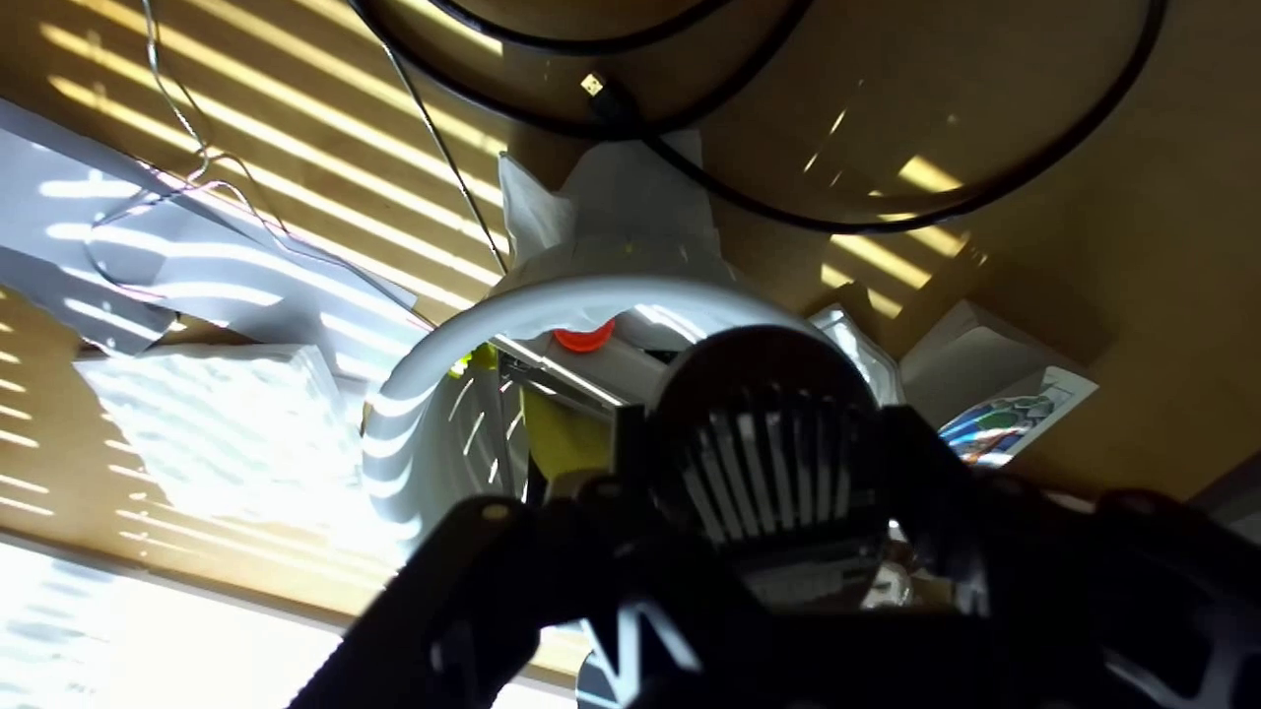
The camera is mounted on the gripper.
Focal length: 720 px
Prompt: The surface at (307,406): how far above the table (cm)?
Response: 3

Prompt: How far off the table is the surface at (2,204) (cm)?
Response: 2

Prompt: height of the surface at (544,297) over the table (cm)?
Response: 16

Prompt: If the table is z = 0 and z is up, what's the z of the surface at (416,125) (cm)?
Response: 0

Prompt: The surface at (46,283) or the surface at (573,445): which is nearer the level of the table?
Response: surface at (46,283)

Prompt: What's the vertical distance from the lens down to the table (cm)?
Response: 41

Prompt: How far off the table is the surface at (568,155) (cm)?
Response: 0

